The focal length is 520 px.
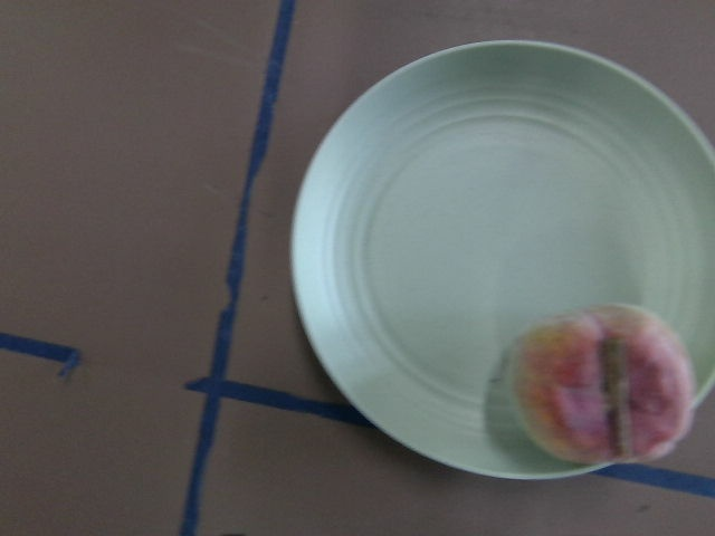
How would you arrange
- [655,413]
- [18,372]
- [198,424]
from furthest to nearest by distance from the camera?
1. [18,372]
2. [198,424]
3. [655,413]

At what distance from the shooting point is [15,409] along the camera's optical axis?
337 millimetres

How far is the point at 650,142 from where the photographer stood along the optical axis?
27.0 centimetres

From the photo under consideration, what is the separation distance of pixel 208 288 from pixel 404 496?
167mm

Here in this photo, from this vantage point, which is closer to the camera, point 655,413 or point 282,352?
point 655,413

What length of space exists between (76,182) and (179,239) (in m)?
0.085

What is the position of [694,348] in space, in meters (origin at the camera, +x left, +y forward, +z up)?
(-0.168, 0.258, -0.041)

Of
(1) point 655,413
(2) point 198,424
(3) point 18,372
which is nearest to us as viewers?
(1) point 655,413

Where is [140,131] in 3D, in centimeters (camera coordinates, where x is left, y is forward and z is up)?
(14.1, 33.3, 8.7)

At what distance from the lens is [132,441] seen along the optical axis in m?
0.320

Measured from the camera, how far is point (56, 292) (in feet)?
1.106

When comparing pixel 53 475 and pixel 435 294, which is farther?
pixel 53 475

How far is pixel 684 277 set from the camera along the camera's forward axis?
26.4 cm

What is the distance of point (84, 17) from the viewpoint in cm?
34.7

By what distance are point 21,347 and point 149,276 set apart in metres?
0.103

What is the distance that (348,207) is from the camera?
30.1 centimetres

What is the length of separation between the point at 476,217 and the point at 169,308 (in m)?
0.194

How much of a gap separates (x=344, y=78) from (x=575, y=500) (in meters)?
0.268

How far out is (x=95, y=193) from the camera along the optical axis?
337 millimetres

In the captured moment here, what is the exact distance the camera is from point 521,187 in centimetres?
28.7

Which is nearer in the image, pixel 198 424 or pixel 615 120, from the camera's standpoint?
pixel 615 120

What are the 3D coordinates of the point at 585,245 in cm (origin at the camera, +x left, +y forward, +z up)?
(-12.2, 27.9, 1.1)

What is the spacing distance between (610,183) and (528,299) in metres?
0.076
